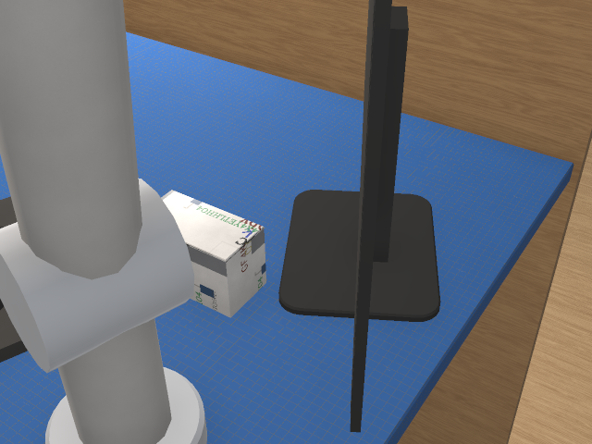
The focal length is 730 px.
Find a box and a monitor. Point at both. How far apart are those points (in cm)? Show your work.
Box: pixel (220, 252), depth ~ 71.2 cm
Monitor: pixel (335, 220), depth ~ 86.7 cm
Difference in the image plane ~ 12.5 cm
Depth difference = 86.7 - 71.2 = 15.5 cm
Straight-line distance = sqrt(difference in the image plane**2 + depth difference**2) = sqrt(12.5**2 + 15.5**2) = 19.9 cm
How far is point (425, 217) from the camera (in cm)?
87.0
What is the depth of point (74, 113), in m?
0.374
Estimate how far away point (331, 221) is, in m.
0.865
